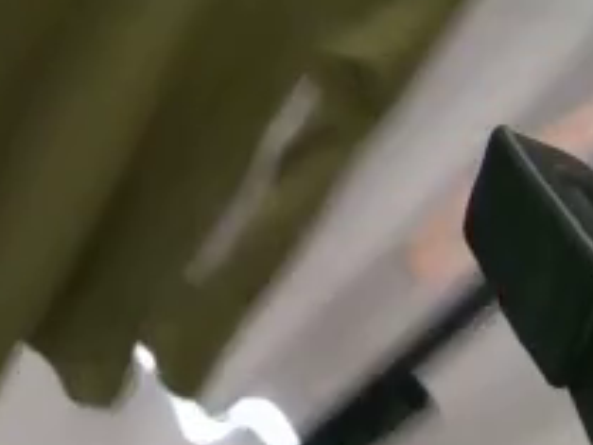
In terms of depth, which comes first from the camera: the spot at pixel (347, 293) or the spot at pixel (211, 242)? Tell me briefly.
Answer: The closer one is the spot at pixel (211, 242).
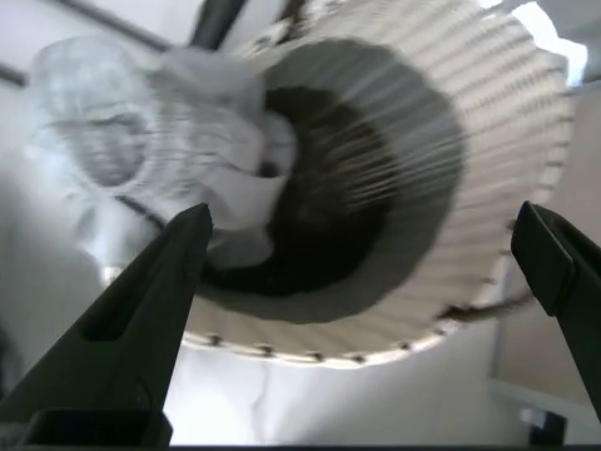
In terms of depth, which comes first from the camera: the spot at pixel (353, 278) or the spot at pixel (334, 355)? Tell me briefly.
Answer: The closer one is the spot at pixel (334, 355).
